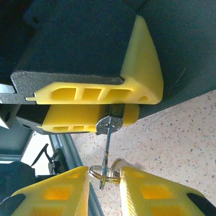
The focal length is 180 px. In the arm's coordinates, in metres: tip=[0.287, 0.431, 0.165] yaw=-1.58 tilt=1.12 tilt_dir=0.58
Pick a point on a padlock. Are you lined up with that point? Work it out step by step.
Padlock: at (108, 125)
Going straight down, the gripper lands at: (213, 177)
Error right in the image ≈ 0.005 m (measured in the arm's xy plane; from this camera angle, the point appears left of the landing spot)
Error up in the image ≈ 0.027 m
Image right, in the arm's axes = (cos(yaw), sin(yaw)) = (cos(-1.58), sin(-1.58)) = (-0.009, -1.000)
Image up, in the arm's axes = (-sin(yaw), cos(yaw)) = (1.000, -0.009)
Move = error right × image right + error up × image up = 0.005 × (-0.009, -1.000) + 0.027 × (1.000, -0.009) = (0.027, -0.005) m
Target = tip + move = (0.287, 0.431) + (0.027, -0.005) = (0.314, 0.426) m
Length of the move = √(0.027² + (-0.005)²) = 0.027 m
Lined up (within 0.02 m)? 0.027 ≥ 0.02, so no
